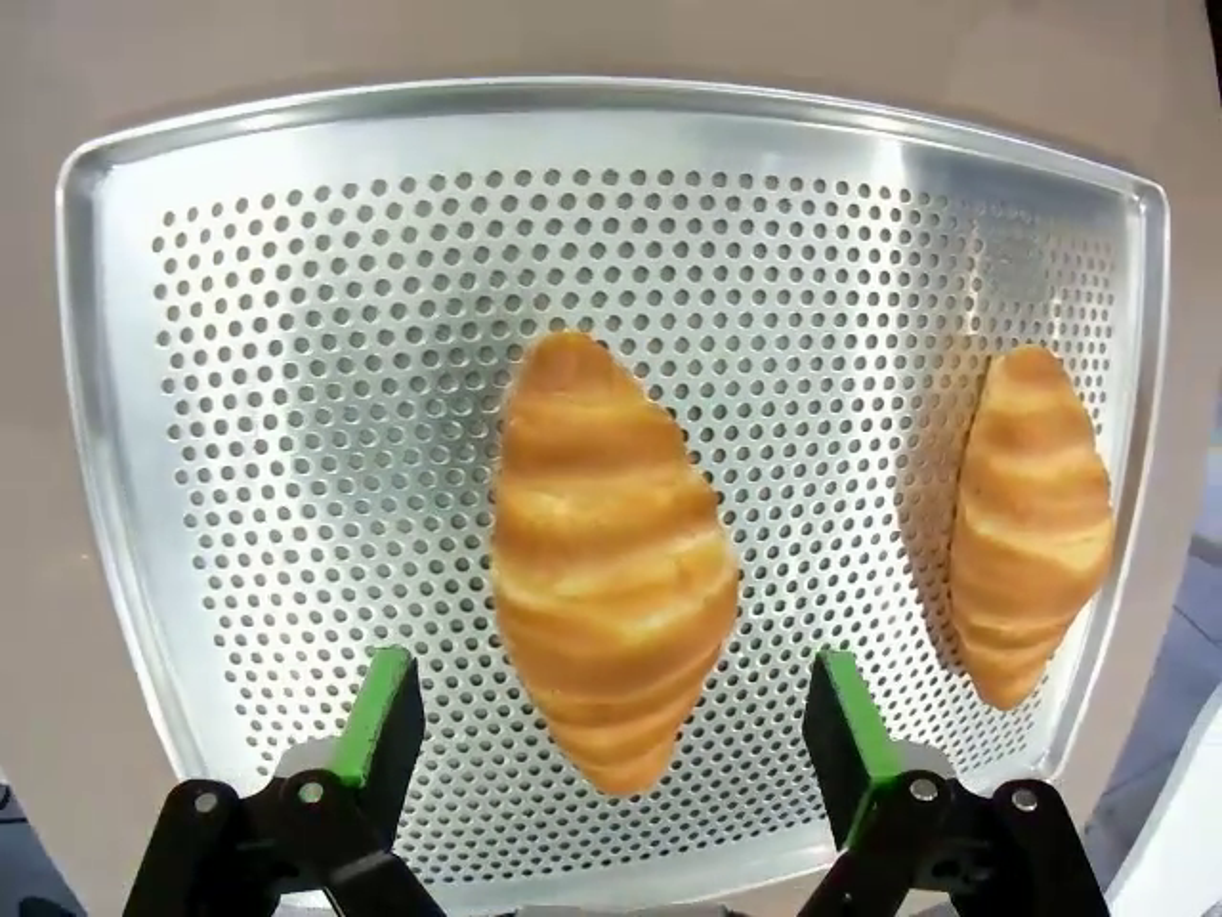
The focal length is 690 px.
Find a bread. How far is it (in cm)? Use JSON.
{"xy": [613, 558], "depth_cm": 16.7}
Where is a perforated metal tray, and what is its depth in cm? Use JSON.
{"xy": [312, 281], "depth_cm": 17.4}
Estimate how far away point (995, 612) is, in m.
0.216
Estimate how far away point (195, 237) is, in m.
0.163
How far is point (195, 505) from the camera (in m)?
0.184
